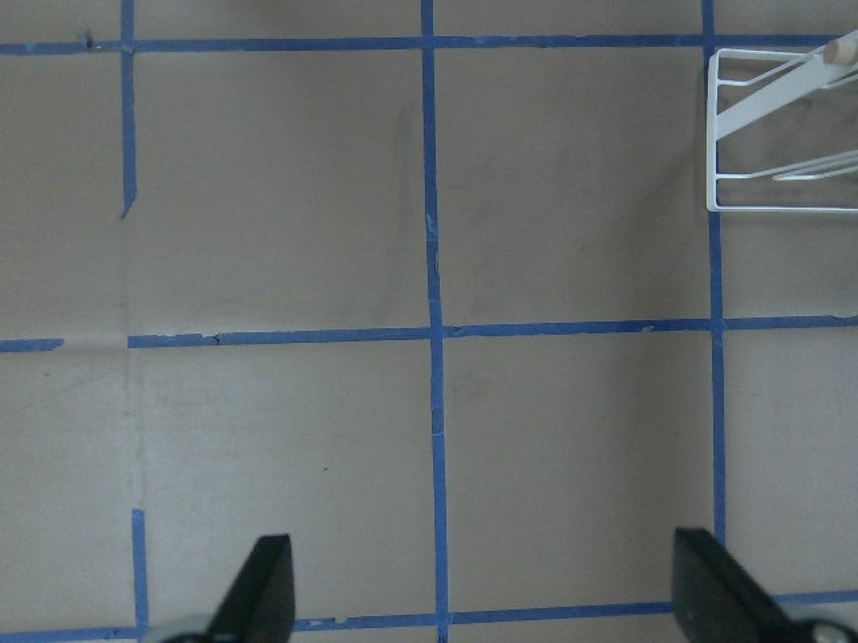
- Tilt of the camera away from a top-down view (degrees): 3
